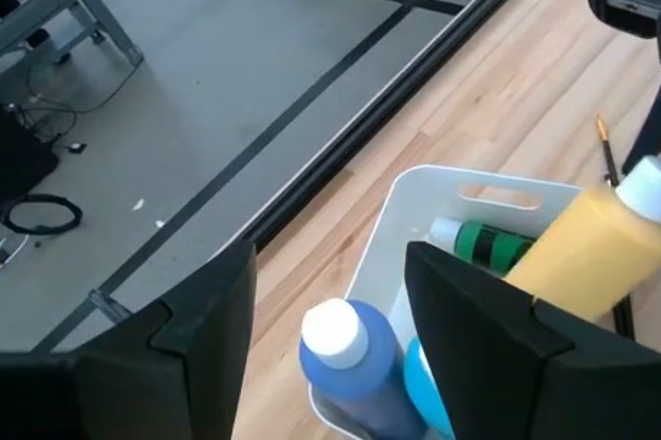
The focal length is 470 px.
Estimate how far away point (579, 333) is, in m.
0.062
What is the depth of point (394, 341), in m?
0.225
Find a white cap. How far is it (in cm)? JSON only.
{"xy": [657, 189], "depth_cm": 21.9}
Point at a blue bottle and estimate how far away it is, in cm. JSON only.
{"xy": [349, 348], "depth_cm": 20.6}
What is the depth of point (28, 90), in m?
2.665
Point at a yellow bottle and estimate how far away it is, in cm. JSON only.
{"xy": [606, 244], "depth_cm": 23.1}
